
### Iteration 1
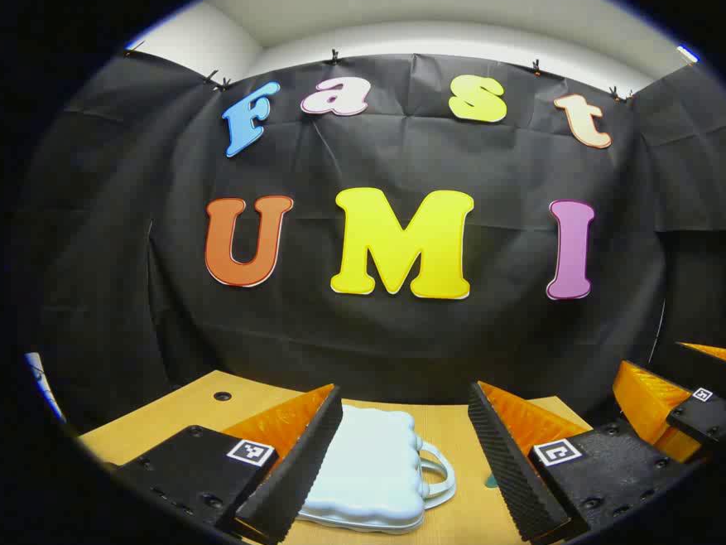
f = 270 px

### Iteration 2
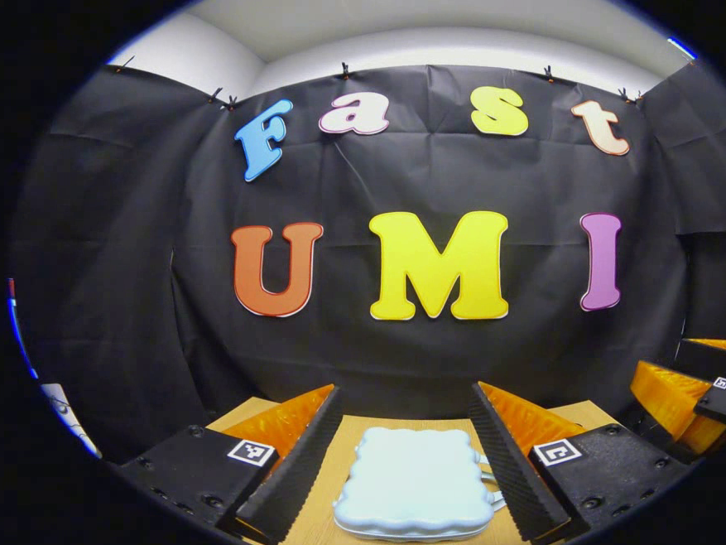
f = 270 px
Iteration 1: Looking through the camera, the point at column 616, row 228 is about 452 mm away.
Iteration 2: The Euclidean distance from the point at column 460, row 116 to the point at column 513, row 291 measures 588 mm.
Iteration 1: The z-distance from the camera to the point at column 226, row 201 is 651 mm.
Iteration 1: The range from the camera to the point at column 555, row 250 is 500 mm.
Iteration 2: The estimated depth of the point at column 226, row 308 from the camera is 731 mm.
